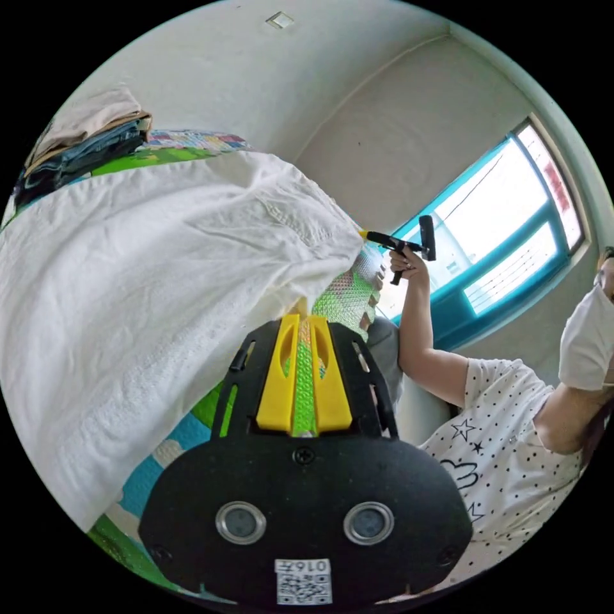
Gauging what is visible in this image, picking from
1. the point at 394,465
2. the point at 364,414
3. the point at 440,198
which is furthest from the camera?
the point at 440,198

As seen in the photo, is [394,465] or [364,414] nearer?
[394,465]

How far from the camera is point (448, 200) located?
96.2 cm

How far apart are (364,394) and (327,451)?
0.103 ft

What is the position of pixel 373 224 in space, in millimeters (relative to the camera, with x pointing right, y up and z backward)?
(506, 691, -1262)

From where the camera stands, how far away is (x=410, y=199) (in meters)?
1.07

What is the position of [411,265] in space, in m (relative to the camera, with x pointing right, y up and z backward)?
(0.258, 0.119, -0.401)

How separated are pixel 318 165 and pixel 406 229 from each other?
0.87 meters

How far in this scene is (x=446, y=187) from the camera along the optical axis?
90.4 centimetres

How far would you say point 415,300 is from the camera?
1.296 feet

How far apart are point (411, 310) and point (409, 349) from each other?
0.09 metres

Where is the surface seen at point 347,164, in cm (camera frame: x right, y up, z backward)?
(30.7, 115.8, -111.6)

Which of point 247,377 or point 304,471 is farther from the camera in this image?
point 247,377

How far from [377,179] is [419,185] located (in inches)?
12.84

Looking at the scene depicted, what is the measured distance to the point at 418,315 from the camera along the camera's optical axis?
1.271 ft

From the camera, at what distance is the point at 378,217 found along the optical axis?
1.22 m

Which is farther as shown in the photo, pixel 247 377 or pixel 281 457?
pixel 247 377

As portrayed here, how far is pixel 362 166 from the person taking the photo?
3.554 feet

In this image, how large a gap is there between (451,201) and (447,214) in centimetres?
11.0

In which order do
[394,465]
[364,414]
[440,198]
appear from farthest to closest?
[440,198] > [364,414] > [394,465]

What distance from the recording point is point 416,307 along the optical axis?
39.2cm

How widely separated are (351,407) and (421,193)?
1557 millimetres

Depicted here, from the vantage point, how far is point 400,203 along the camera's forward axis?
1.11m
